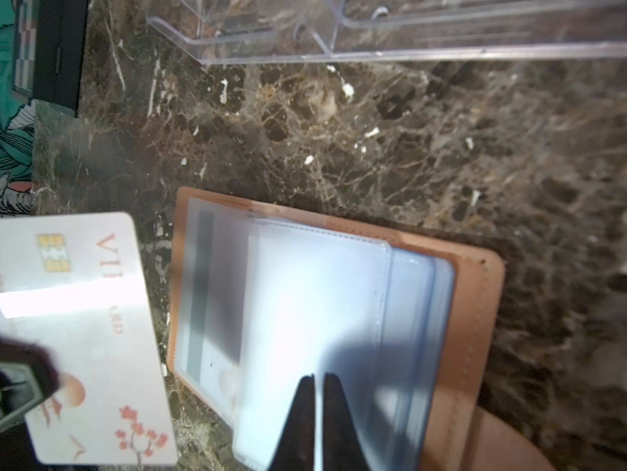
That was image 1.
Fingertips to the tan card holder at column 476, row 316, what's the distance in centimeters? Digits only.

5.6

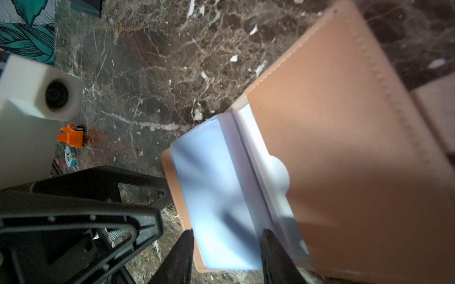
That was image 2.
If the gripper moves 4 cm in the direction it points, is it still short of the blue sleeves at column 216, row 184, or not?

no

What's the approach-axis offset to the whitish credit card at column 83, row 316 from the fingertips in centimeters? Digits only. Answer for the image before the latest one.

0.9

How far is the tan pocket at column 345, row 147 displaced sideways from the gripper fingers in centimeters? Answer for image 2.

right 5.5

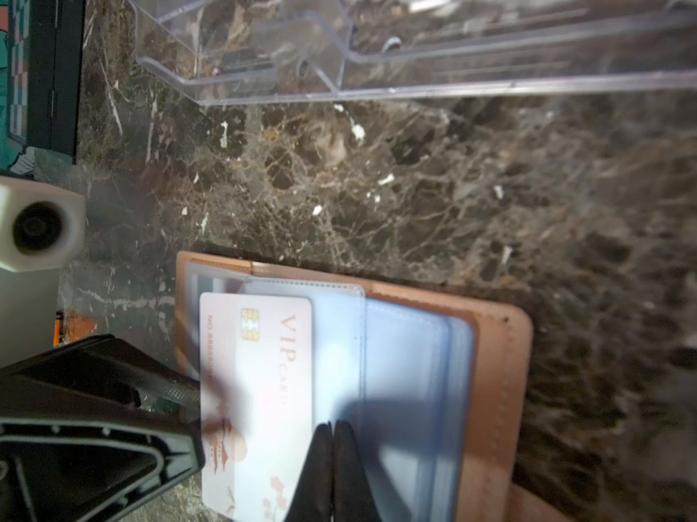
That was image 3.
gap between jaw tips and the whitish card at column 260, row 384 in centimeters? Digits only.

3.4

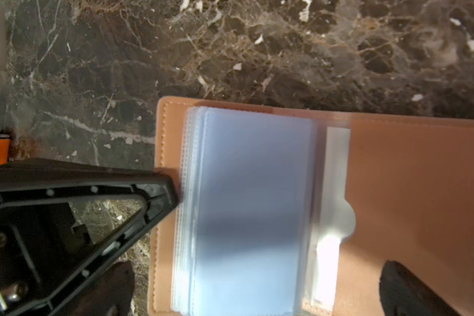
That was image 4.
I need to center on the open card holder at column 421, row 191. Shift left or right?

right

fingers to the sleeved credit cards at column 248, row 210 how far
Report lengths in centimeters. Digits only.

2.8

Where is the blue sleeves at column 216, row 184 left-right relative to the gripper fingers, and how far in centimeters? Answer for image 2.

left 0.5

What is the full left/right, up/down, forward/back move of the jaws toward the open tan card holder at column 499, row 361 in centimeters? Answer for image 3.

right 4.3, up 3.6, back 0.7

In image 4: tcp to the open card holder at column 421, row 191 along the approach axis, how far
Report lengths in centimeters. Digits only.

2.7

